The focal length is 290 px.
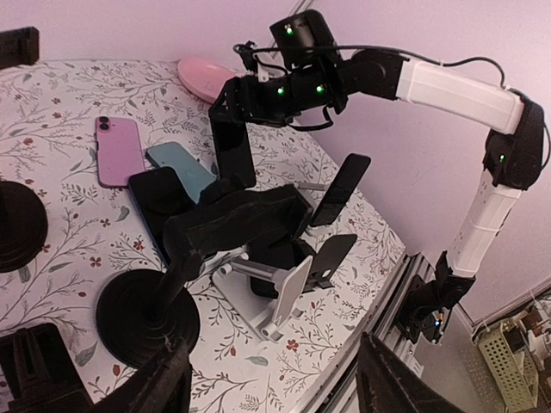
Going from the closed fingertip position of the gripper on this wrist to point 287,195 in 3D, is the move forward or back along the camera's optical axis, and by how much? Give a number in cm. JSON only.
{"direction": "forward", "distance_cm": 6.3}

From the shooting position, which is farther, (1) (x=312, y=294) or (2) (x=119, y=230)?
(1) (x=312, y=294)

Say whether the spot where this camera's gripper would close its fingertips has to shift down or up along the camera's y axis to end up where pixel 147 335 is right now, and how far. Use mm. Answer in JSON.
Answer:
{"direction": "down", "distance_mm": 79}

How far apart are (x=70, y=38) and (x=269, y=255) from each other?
55.2cm

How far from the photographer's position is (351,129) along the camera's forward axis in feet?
2.51

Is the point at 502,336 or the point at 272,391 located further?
the point at 502,336

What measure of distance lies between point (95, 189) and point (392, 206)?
69.1 cm

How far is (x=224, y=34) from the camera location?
68.2 centimetres

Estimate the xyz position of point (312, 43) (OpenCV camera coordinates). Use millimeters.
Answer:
(48, -192, 317)

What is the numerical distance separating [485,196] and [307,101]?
29.4 centimetres

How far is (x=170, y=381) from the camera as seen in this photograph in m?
0.07

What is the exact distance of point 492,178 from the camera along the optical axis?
336mm

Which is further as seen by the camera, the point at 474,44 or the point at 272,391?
the point at 474,44

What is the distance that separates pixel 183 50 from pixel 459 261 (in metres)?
0.75

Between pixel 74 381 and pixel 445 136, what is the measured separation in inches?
31.62

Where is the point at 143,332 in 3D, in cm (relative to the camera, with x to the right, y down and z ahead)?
(-12.7, 12.8, 25.0)

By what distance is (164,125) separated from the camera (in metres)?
0.48

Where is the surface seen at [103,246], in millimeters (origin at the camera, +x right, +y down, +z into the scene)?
(-193, 50, 296)

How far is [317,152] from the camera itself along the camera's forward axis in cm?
74.7

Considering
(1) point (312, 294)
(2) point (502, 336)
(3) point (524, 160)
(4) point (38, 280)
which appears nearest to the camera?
(4) point (38, 280)

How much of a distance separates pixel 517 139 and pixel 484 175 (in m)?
0.09

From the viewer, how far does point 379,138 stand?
0.73 m

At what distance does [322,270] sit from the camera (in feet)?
1.34

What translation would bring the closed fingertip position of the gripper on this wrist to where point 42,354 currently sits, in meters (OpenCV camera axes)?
(-0.182, 0.068, 0.067)

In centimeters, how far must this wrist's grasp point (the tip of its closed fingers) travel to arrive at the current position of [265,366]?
25.9

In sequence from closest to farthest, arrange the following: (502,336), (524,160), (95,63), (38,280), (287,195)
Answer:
(287,195) < (38,280) < (524,160) < (95,63) < (502,336)

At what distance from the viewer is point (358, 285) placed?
0.50 metres
